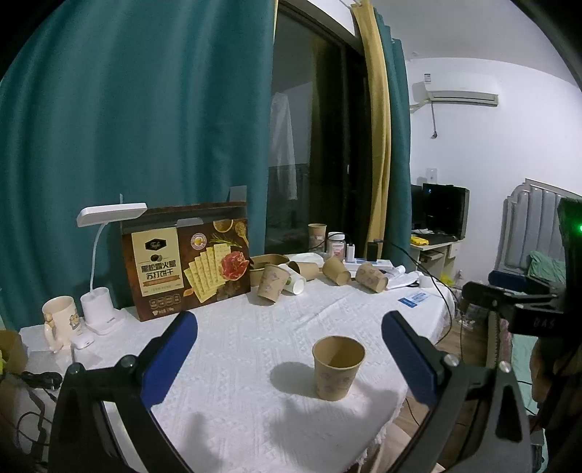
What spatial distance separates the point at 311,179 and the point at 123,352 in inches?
56.46

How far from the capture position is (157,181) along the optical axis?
0.507m

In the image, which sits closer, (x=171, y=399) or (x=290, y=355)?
(x=171, y=399)

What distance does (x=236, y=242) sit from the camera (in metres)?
0.584

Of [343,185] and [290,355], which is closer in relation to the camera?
[290,355]

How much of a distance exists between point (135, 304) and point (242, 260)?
310 mm

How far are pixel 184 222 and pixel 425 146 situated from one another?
2.328m

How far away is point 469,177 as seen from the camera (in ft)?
4.946

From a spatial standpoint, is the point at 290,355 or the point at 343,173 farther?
the point at 343,173

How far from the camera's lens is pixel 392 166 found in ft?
3.726

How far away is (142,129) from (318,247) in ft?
2.436

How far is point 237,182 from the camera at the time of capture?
65.5 cm

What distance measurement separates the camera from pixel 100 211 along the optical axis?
26.1cm

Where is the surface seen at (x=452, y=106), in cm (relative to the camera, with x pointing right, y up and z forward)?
(165.5, 142.6, 145.0)

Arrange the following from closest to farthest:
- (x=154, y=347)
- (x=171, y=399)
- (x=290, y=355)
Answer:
(x=154, y=347) → (x=171, y=399) → (x=290, y=355)

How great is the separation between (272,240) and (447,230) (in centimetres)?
149.2

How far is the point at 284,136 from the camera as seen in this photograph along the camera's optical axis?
1499mm

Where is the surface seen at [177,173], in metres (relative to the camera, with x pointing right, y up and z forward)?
(-0.308, 0.206, 0.544)

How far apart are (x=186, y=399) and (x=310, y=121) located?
1614 mm

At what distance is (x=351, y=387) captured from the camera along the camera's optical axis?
29.9 cm

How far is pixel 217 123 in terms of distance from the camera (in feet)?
1.866

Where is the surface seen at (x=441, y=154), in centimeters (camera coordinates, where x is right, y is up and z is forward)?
(150.7, 92.6, 169.2)

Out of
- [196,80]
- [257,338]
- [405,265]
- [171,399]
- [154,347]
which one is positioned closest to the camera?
[154,347]
